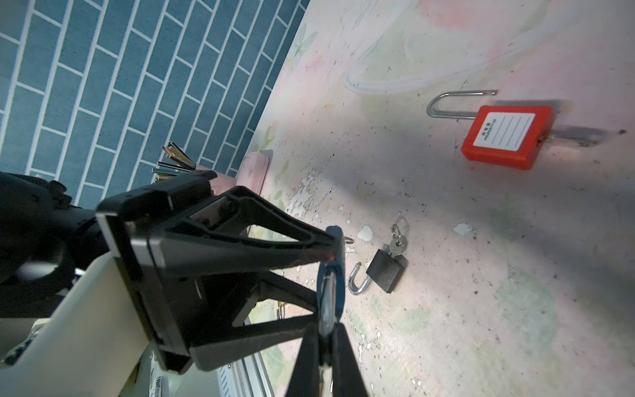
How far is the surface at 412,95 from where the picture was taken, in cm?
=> 26.3 centimetres
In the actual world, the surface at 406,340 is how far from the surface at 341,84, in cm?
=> 35.3 centimetres
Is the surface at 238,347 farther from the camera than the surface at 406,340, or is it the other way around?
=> The surface at 406,340
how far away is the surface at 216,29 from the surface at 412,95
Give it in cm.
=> 53.3 centimetres
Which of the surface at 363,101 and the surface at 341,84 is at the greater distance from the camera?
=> The surface at 341,84
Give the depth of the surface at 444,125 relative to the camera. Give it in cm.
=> 22.6 centimetres
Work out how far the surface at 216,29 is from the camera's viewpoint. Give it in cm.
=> 53.9 centimetres
